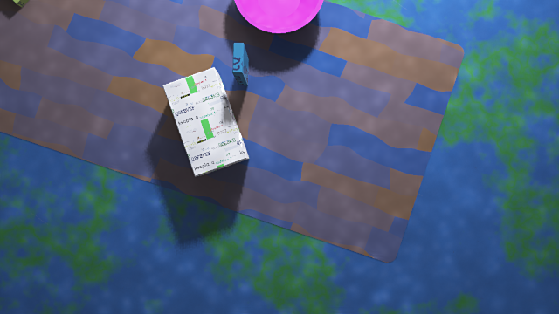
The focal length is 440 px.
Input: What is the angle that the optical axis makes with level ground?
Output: approximately 89°
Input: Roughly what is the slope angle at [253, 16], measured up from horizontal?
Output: approximately 52°
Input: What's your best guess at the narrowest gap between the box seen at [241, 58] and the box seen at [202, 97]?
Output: approximately 0.7 inches
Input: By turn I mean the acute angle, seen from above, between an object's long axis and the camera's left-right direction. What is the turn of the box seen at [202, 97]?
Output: approximately 70°
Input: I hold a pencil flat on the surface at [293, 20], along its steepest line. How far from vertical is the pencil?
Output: approximately 39°
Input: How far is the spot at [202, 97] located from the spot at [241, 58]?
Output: approximately 2.5 inches
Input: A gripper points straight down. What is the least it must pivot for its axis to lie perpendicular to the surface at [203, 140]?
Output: approximately 0°
